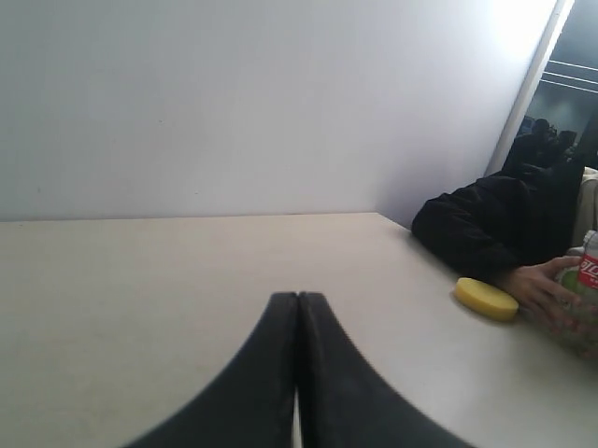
does point (540, 326) exceed 54 centimetres in distance from the camera
Yes or no? -> yes
Find the real distance, not the image one, between point (588, 393) and point (356, 218). Tell me briefly. -> Estimated: 56.7 centimetres.
is the camera less than 65 centimetres away from point (312, 248)
Yes or no? -> no
checking depth order, point (443, 26) or point (153, 330) nearer the camera? Answer in a sentence. -> That would be point (153, 330).
